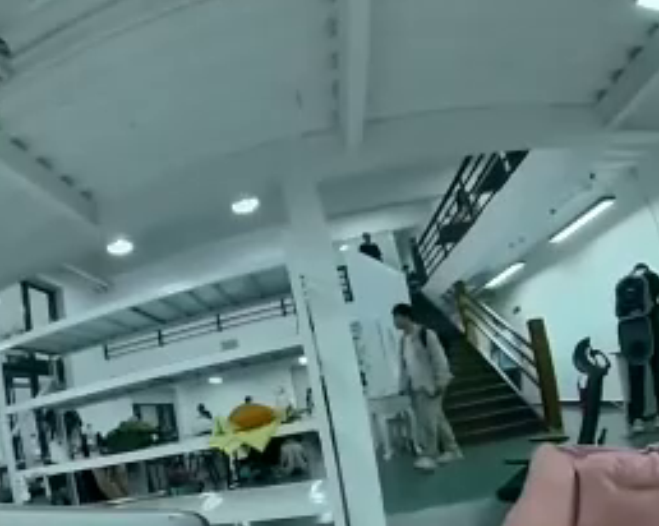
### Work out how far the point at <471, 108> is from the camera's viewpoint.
About 300.9 centimetres from the camera.

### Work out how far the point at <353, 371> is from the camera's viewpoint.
About 234.0 centimetres from the camera.

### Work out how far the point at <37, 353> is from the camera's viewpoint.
About 217.8 centimetres from the camera.

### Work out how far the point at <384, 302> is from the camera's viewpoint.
About 500.9 centimetres from the camera.

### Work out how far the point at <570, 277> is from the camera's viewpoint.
About 497.8 centimetres from the camera.

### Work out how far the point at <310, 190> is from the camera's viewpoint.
About 278.9 centimetres from the camera.

